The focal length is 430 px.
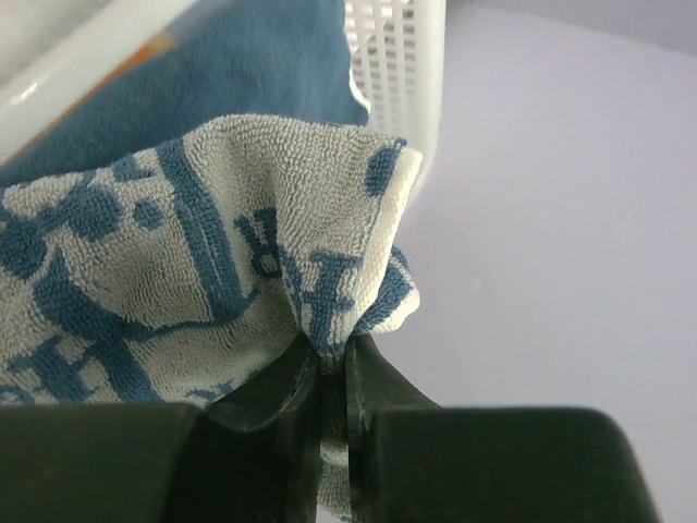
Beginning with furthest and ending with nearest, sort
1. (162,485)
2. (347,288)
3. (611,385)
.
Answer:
(611,385) > (347,288) > (162,485)

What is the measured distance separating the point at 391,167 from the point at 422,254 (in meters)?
0.241

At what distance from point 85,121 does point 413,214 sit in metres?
0.275

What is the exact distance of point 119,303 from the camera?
4.86 inches

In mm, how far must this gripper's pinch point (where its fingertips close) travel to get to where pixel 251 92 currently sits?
91

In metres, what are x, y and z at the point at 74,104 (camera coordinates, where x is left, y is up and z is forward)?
(0.085, 0.049, 0.131)

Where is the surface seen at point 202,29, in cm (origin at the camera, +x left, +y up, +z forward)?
(5.1, 8.0, 14.6)

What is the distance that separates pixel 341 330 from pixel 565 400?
24.0 cm

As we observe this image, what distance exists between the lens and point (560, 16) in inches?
17.62

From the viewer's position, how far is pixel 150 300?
0.414 feet

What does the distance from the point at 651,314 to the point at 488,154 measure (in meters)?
0.183

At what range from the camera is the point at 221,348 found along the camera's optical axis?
13.7 centimetres

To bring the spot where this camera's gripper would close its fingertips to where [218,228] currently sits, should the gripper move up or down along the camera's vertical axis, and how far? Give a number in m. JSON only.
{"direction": "up", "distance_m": 0.030}

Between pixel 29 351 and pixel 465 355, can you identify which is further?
pixel 465 355

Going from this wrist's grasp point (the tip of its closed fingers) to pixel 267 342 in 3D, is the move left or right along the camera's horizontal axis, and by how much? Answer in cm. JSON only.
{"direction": "left", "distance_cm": 2.2}

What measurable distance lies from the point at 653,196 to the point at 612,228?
0.154ft

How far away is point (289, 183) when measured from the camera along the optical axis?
0.390ft

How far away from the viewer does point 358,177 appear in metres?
0.117

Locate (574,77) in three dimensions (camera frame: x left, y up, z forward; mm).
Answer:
(-217, 181, 413)

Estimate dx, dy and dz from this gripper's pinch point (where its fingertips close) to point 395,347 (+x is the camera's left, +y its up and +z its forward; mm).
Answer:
(-39, -42, 171)

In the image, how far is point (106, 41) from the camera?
0.430 ft

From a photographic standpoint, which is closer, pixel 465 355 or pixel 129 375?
pixel 129 375

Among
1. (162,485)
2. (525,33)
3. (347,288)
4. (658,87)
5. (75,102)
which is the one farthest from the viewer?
(525,33)

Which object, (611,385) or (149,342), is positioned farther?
(611,385)

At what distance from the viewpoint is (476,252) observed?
1.130 feet

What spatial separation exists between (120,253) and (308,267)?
0.173ft

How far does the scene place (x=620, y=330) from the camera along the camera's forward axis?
30.0 cm
